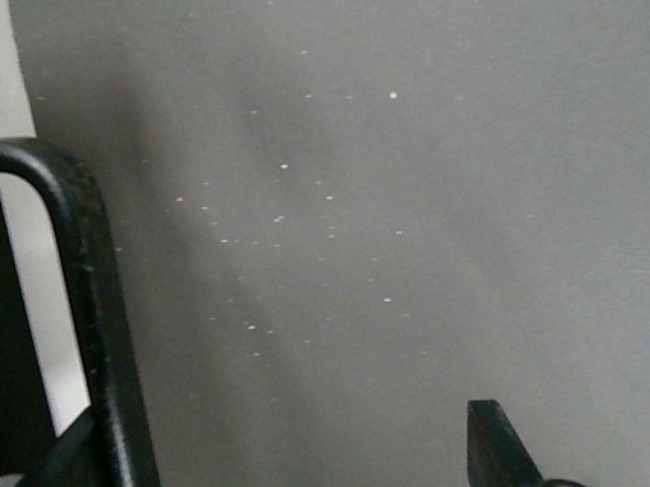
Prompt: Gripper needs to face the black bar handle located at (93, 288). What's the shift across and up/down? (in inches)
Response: 1.6in to the left, 2.0in up.

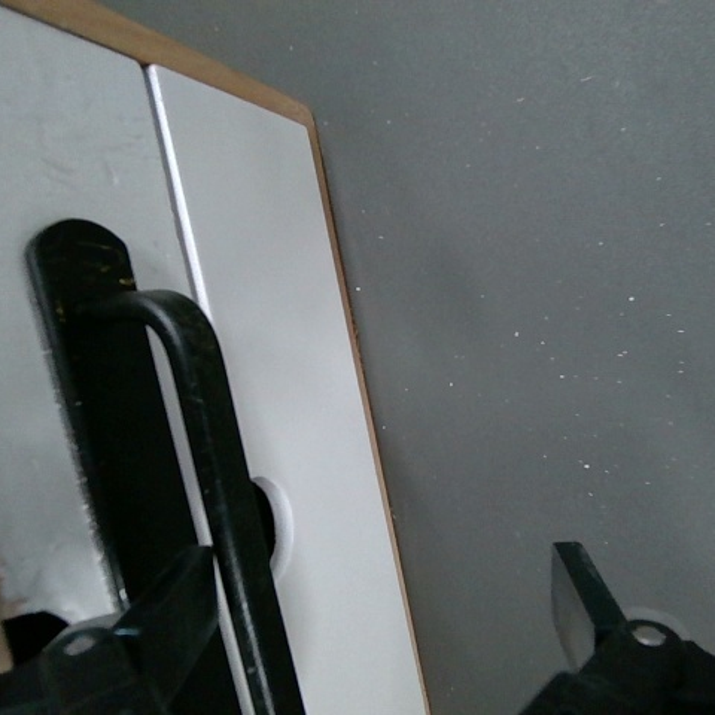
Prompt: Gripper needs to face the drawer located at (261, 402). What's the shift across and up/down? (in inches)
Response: 1.8in to the left, 1.8in up.

